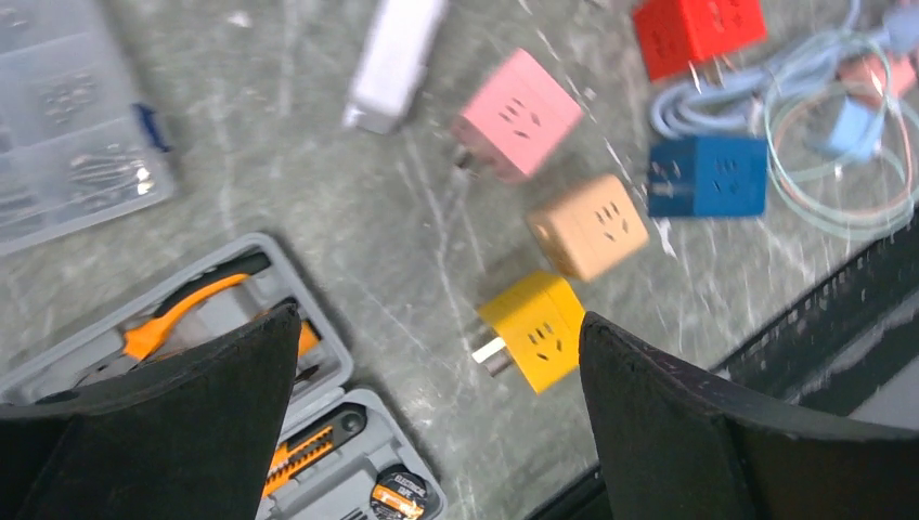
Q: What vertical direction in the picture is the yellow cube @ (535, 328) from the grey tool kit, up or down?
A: up
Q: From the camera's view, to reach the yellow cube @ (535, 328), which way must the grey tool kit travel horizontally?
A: right
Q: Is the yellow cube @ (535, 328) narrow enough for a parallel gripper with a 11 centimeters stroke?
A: yep
